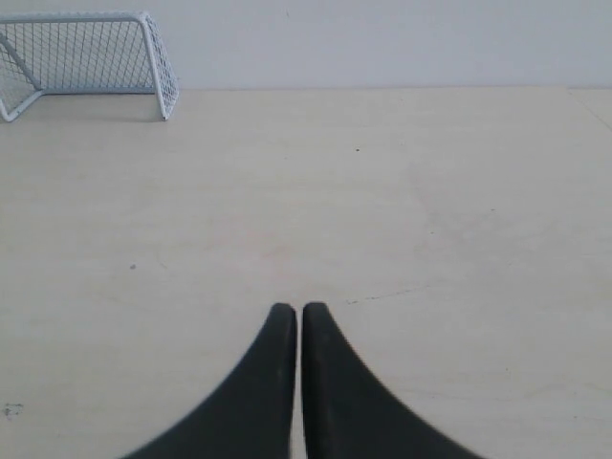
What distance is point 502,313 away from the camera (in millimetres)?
338

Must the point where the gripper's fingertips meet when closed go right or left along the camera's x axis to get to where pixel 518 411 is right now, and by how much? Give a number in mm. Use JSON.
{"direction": "right", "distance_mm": 126}

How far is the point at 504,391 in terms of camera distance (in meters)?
0.29

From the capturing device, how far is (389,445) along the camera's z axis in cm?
6.1

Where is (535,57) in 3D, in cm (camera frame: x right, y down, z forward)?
(30.5, -20.1, 62.8)

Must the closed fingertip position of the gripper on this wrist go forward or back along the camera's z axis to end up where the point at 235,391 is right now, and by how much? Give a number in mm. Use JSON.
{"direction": "back", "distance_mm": 44}

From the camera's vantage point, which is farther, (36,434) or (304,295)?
(304,295)

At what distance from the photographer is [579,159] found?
0.50 meters

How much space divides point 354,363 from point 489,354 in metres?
0.26

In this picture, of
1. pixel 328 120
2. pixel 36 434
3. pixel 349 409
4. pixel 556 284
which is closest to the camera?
pixel 349 409

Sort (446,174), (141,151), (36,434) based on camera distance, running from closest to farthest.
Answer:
(36,434) → (446,174) → (141,151)

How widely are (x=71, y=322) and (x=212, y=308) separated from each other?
9.9 cm

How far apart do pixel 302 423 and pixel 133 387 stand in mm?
227

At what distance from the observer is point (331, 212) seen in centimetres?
43.4

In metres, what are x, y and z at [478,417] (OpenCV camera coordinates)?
(0.101, 0.120, 0.276)

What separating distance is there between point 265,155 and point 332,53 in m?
0.20

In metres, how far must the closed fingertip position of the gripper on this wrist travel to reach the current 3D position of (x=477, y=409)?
0.21

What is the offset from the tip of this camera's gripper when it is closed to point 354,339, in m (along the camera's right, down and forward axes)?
(0.034, 0.056, 0.200)

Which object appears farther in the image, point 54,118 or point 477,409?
point 54,118

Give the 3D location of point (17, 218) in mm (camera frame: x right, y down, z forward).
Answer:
(-261, 8, 434)

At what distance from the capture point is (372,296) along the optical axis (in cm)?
35.2

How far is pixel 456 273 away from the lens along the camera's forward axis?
370mm

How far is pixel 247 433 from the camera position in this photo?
64mm

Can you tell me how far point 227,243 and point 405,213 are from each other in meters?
0.16

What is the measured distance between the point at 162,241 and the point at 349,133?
0.853ft

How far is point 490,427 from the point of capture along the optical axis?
0.27 meters

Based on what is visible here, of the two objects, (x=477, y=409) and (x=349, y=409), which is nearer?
(x=349, y=409)
